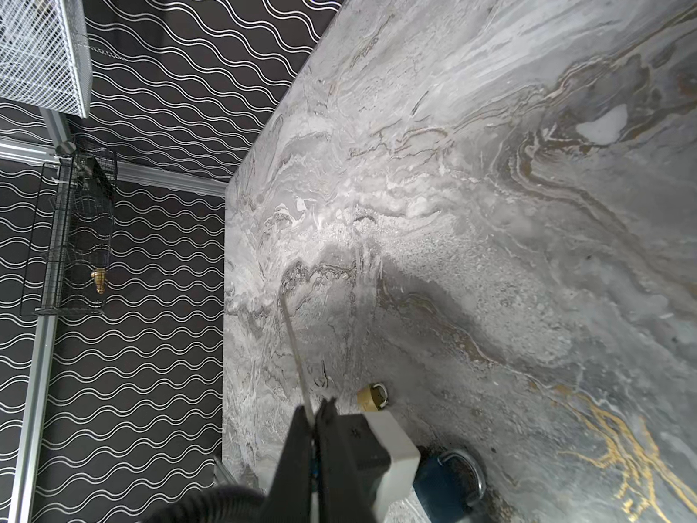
Depth to the surface at [325, 430], please. 7.9 centimetres
Who's farther from the camera here, the surface at [12, 394] or the surface at [319, 262]? The surface at [12, 394]
distance from the surface at [325, 430] to the surface at [19, 382]? 85.9 centimetres
